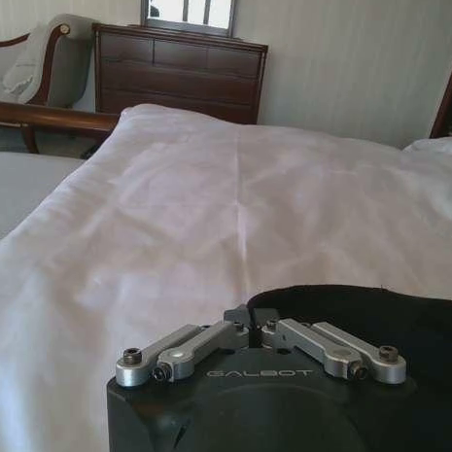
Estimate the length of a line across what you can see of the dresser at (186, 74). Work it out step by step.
Actual span ≈ 110.4 cm
Edges: (95, 67), (262, 80)
Span in pixels = √((262 − 95)² + (80 − 67)²) = 168 px
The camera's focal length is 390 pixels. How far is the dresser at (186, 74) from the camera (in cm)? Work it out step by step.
Depth = focal length × actual span / span in pixels = 390 × 110.4 / 168 = 256.3 cm
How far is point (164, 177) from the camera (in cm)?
67.0
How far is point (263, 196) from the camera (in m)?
0.62
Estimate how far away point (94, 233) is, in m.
0.47
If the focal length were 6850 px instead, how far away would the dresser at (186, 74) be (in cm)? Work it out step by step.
Depth = focal length × actual span / span in pixels = 6850 × 110.4 / 168 = 4501.4 cm
